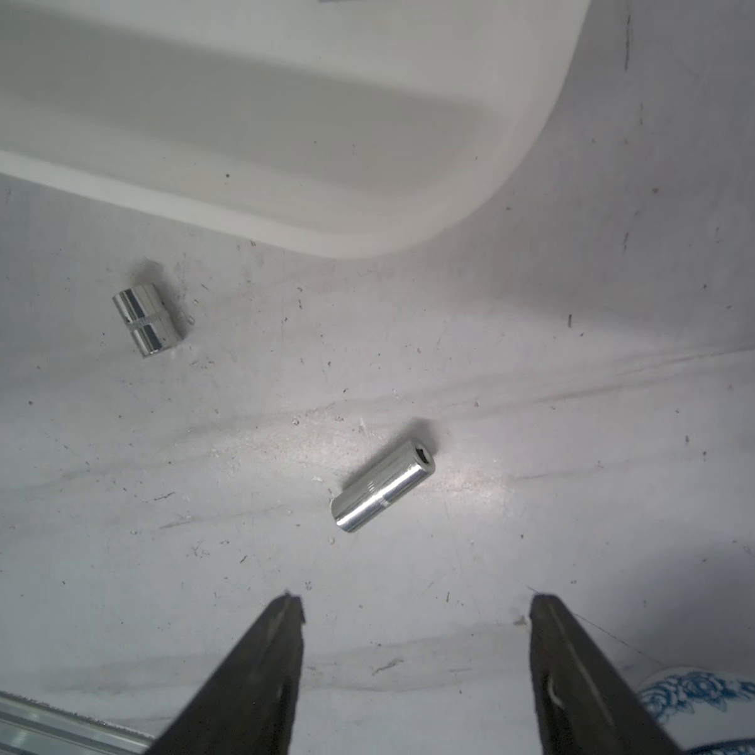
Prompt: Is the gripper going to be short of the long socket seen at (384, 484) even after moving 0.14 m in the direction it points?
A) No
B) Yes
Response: A)

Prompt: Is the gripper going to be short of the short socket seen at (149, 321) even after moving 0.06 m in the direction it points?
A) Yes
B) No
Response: A)

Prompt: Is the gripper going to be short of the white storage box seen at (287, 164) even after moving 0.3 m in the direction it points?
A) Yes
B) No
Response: B)

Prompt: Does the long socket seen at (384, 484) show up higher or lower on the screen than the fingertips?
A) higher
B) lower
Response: A)

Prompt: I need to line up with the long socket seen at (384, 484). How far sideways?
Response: Left 1.6 cm

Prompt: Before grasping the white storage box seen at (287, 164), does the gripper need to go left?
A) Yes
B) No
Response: A)

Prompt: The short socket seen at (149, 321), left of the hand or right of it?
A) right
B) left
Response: B)

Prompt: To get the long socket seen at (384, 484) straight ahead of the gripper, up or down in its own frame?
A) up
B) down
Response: B)

